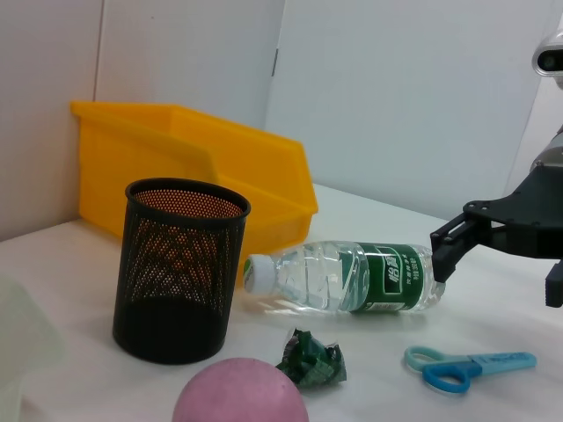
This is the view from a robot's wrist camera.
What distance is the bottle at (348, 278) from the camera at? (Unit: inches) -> 18
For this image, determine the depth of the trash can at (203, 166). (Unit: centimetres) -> 44
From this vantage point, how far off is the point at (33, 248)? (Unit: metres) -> 0.48
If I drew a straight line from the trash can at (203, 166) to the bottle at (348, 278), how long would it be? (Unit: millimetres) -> 152
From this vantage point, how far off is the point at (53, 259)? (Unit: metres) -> 0.47
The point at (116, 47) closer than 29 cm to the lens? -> no
